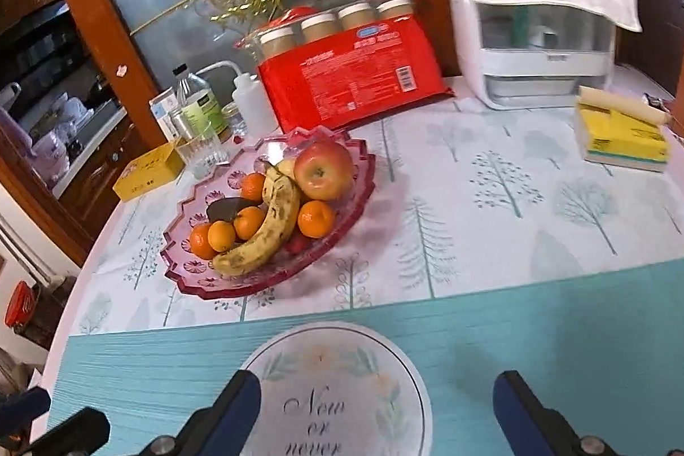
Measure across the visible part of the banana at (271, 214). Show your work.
True size ≈ 12.1 cm
Endpoints: (235, 276), (291, 180)
Size in pixels = sqrt((291 - 235)^2 + (276 - 180)^2) = 111 px
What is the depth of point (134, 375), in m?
0.348
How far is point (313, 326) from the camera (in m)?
0.338
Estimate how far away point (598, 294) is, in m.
0.289
